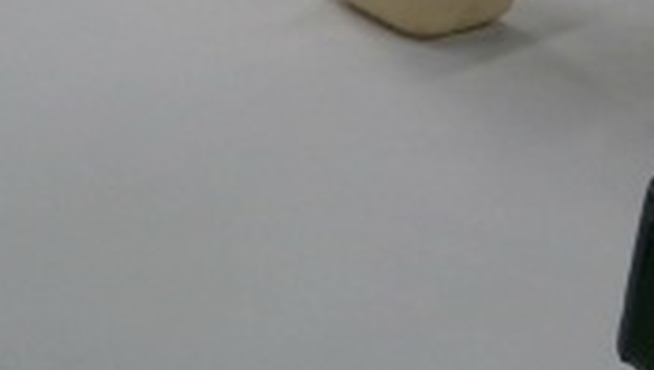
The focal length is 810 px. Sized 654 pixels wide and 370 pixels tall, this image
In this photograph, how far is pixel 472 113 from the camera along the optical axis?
375mm

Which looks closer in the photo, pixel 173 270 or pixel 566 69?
pixel 173 270

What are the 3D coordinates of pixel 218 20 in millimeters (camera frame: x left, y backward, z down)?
(57, -416, -85)

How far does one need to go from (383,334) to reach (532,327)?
4.7 cm

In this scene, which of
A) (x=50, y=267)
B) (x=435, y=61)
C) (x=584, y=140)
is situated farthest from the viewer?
(x=435, y=61)

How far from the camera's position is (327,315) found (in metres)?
0.25

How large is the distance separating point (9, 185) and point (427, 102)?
19.1 cm

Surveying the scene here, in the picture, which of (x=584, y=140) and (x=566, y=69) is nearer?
(x=584, y=140)

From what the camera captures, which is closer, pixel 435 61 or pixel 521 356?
pixel 521 356

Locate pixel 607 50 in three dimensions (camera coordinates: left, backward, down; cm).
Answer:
(-14.3, -46.0, -7.1)

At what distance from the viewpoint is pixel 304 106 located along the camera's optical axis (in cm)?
35.5

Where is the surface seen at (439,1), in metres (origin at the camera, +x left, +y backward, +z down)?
(-0.053, -0.419, -0.091)

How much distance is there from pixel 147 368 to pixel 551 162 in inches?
7.80

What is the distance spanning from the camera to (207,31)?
40.2cm

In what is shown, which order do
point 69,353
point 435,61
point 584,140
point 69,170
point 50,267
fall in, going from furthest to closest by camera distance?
point 435,61 > point 584,140 > point 69,170 > point 50,267 > point 69,353

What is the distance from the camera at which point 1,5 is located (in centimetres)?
39.3

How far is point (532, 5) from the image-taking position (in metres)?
0.50

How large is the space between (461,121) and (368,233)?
10.1 centimetres

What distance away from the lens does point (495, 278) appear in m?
0.28

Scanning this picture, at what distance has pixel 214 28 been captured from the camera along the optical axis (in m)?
0.41

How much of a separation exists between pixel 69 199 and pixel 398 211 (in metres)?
0.12

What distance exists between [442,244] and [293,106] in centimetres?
9.9

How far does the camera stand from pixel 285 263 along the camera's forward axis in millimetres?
265
